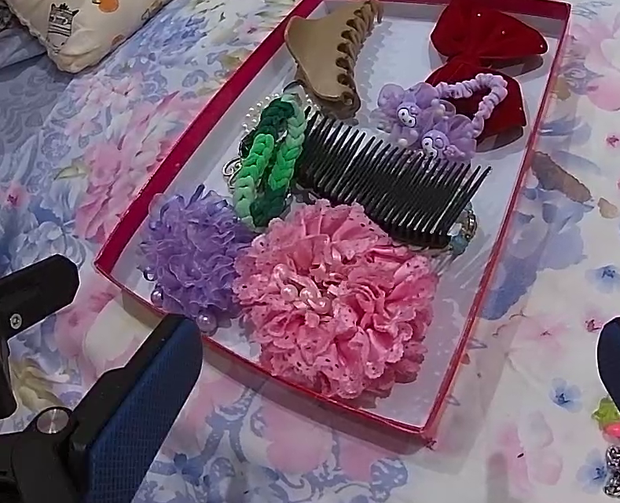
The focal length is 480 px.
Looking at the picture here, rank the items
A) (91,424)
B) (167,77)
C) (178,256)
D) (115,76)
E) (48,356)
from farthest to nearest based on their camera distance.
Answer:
(115,76)
(167,77)
(48,356)
(178,256)
(91,424)

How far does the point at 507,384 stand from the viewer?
0.640 feet

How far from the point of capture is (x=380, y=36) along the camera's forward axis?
341mm

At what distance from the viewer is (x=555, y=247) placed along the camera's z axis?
21.8cm

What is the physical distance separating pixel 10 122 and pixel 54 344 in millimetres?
309

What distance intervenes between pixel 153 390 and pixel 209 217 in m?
0.177

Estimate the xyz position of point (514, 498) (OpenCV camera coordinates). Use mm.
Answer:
(78, 107, 170)

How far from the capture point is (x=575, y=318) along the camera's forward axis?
7.80 inches

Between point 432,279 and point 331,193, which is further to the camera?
point 331,193

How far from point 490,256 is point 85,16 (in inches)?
18.69

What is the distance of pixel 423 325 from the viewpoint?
21.3cm

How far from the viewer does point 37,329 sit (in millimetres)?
307

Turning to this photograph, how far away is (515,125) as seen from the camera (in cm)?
24.5

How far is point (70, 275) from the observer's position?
0.168m

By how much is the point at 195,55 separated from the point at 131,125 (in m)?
0.087

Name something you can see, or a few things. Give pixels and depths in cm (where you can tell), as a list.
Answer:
- pink flower scrunchie (335,300): 20.5 cm
- red-rimmed tray (476,274)
- black comb (394,183): 23.6 cm
- red bow (485,41): 28.1 cm

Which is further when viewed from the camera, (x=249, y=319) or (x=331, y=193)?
(x=331, y=193)

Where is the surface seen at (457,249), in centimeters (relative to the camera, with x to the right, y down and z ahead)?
(7.2, 0.0, 23.1)
